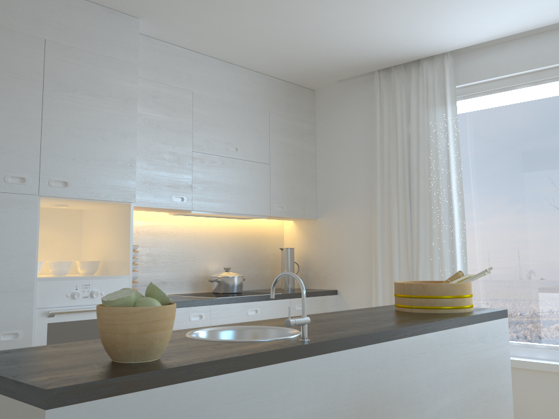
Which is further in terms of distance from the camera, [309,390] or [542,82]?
[542,82]

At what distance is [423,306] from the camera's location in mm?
2799

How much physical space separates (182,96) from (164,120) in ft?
0.82

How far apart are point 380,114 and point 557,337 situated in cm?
204

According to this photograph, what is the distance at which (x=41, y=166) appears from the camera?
3.06 metres

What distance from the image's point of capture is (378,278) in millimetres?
4567

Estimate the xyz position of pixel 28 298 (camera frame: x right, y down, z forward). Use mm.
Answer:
(-1278, 452, 2974)

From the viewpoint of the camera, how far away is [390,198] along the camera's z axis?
14.9 feet

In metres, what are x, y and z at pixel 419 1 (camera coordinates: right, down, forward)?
(0.82, -1.22, 3.41)

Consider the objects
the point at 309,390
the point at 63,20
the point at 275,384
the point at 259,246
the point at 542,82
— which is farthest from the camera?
the point at 259,246

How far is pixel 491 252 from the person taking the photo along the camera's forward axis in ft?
13.7

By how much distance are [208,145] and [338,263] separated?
1.54 m

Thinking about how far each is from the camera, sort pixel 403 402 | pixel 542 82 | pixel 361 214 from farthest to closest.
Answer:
pixel 361 214
pixel 542 82
pixel 403 402

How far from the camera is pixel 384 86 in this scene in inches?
183

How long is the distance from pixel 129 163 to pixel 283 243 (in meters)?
2.17

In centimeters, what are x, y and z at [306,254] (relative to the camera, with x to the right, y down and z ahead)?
(24, 40, 516)

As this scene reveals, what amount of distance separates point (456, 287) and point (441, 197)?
1.55m

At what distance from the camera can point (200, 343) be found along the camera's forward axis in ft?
5.99

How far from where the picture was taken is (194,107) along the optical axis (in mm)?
4138

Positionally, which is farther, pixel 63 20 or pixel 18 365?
pixel 63 20

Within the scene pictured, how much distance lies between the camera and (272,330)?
2.21 meters

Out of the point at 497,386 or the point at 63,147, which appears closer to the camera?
the point at 497,386

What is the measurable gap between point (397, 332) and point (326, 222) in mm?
2875
